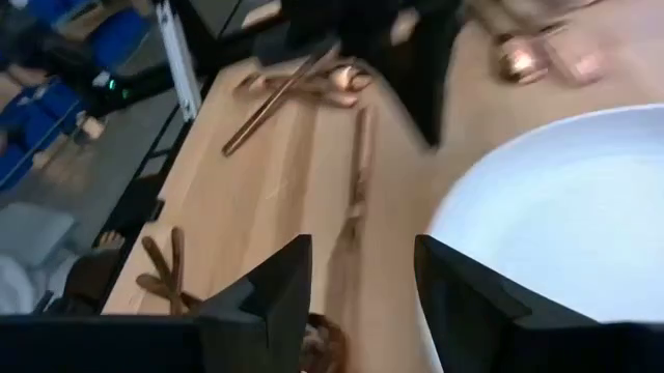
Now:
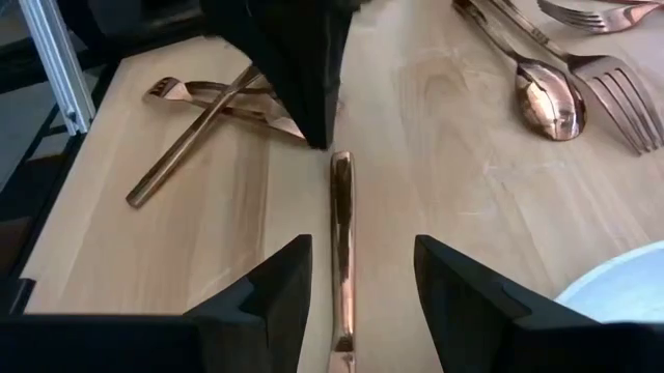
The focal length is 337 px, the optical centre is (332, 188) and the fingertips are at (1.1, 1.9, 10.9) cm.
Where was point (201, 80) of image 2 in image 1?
[274, 74]
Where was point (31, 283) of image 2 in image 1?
[162, 203]
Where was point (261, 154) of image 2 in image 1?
[312, 116]
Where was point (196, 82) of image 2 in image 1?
[270, 77]
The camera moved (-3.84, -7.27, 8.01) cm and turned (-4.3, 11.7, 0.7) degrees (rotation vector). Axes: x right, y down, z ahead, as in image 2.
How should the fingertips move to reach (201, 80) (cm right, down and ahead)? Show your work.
Same point in image 1: (274, 74)
Lens distortion: small
With the camera's turn undone = (274, 74) rotated by (4.3, -11.7, -0.7) degrees = (195, 38)
Parallax in y = 38 - 80 = -42 px
Pixels from centre = 38 - 188 = -150 px
Depth = (focal length * move down - pixels from centre * move ahead) / parallax = (337 * (-7.27) - (-150) * 8.01) / (-42) = (-2449.99 - (-1201.5)) / (-42) = -1248.49 / (-42) = 29.7 cm
Right of the camera = (x - centre x) * depth / focal length = (201 - 332) * 29.7 / 337 = -11.5 cm
Down from the camera = (y - centre y) * depth / focal length = (80 - 188) * 29.7 / 337 = -9.5 cm
From the fingertips = (right, down, depth) - fingertips = (-11.5, -9.5, 29.7) - (1.1, 1.9, 10.9) = (-12.6, -11.4, 18.8) cm
Would the fingertips close on that exact spot? no
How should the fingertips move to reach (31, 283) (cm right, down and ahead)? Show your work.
Same point in image 1: (162, 203)
Lens distortion: small
With the camera's turn undone = (162, 203) rotated by (4.3, -11.7, -0.7) degrees = (65, 181)
Parallax in y = 181 - 283 = -102 px
Pixels from centre = 181 - 188 = -7 px
Depth = (focal length * move down - pixels from centre * move ahead) / parallax = (337 * (-7.27) - (-7) * 8.01) / (-102) = (-2449.99 - (-56.07)) / (-102) = -2393.92 / (-102) = 23.5 cm
Right of the camera ~ -21.3 cm
Down from the camera ~ 6.7 cm
From the fingertips = (right, down, depth) - fingertips = (-21.3, 6.7, 23.5) - (1.1, 1.9, 10.9) = (-22.4, 4.8, 12.6) cm
Would the fingertips close on that exact spot? no
